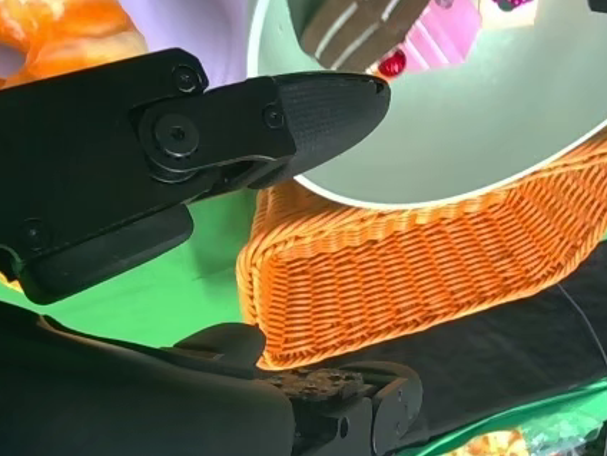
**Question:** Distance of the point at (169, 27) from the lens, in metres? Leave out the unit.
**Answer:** 0.263

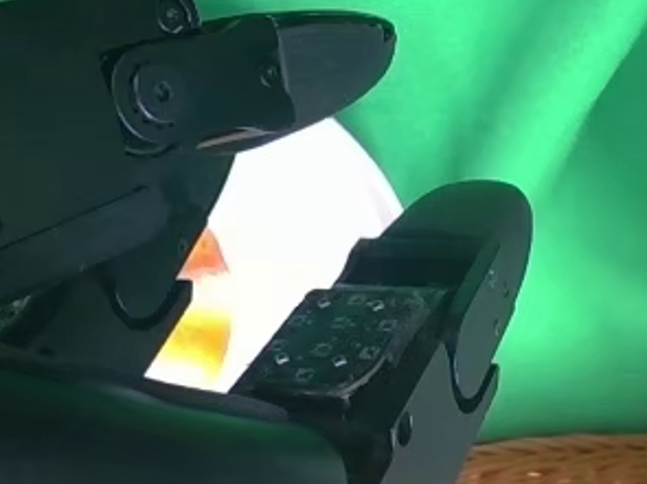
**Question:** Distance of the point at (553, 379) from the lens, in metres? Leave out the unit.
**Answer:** 0.311

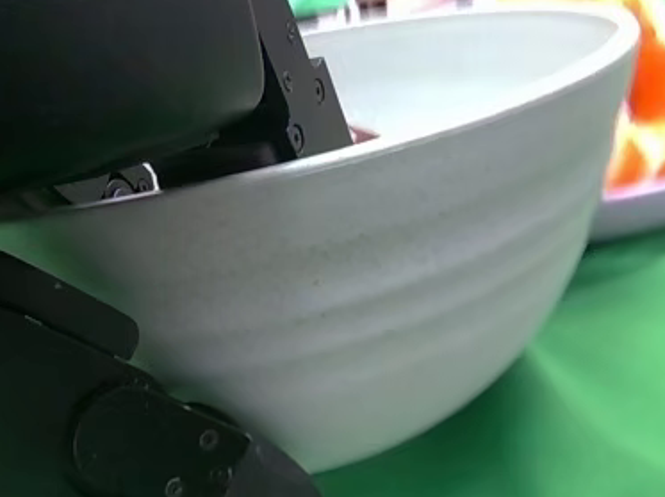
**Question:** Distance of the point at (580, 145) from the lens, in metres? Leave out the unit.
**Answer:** 0.150

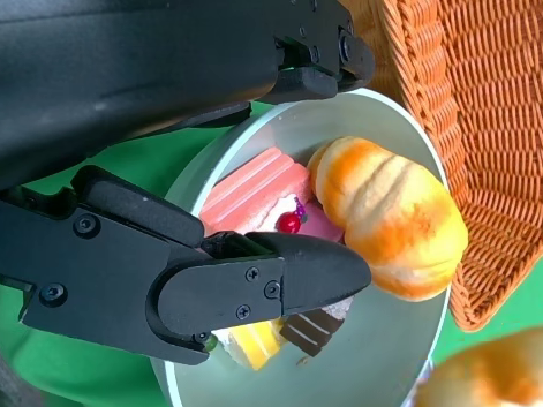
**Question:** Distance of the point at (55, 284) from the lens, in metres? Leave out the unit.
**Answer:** 0.095

